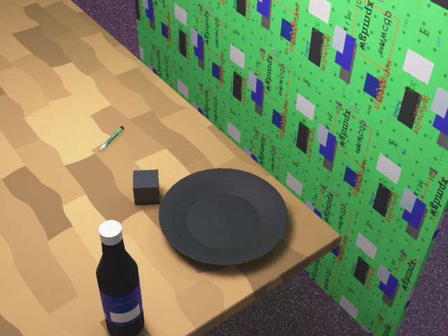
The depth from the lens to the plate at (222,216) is 114.3 cm.
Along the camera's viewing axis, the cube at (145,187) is 113.3 cm out.
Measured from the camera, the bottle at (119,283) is 86.1 cm away.
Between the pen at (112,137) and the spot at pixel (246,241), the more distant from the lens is the pen at (112,137).
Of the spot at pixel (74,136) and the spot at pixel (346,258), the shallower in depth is the spot at pixel (74,136).
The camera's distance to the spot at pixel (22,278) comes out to 103.7 cm.
